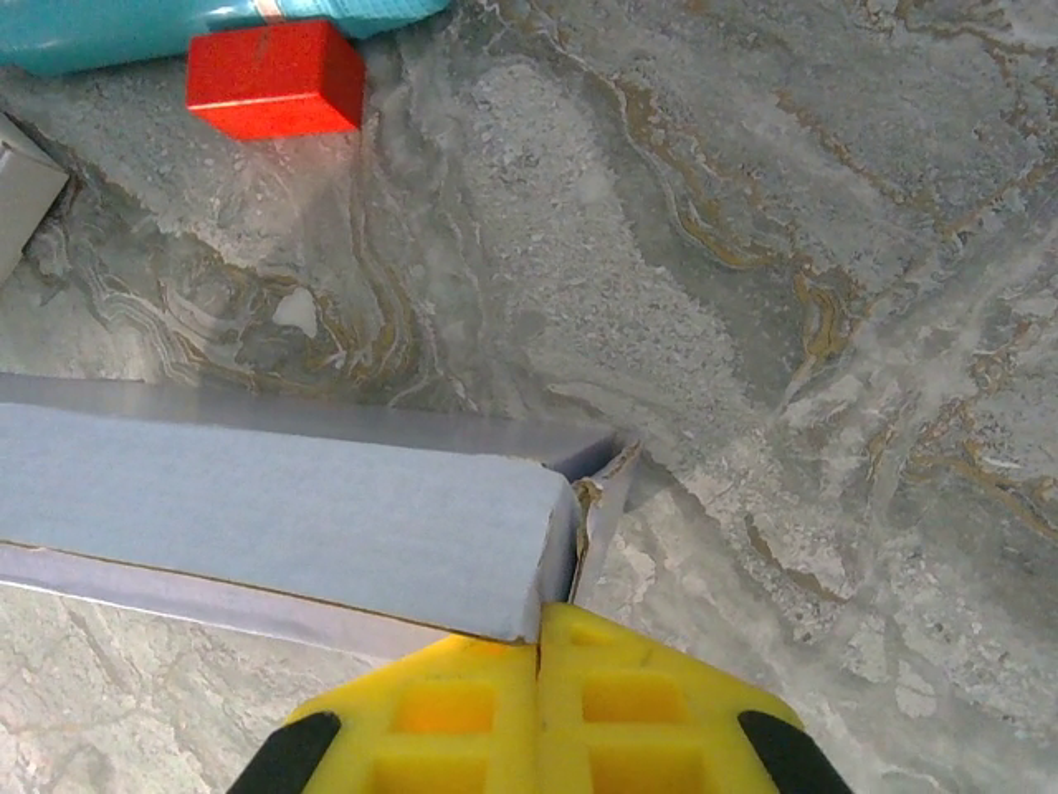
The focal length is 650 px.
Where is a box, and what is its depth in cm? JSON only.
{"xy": [366, 530], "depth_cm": 8.9}
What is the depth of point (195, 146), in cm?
28.0
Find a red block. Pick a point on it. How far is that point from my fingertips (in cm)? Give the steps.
Where the fingertips would meet: at (538, 642), depth ~ 9.3 cm
Red block: at (273, 81), depth ~ 23.7 cm
Forward = object depth - fingertip depth = 23.7 - 9.3 = 14.4 cm
Right of the fingertips ~ -9.6 cm
Down from the fingertips ~ -15.2 cm
Straight-line distance = sqrt(forward**2 + right**2 + down**2) = sqrt(14.4**2 + (-9.6)**2 + (-15.2)**2) = 23.0 cm
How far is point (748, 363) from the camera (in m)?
0.218
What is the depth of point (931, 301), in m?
0.205
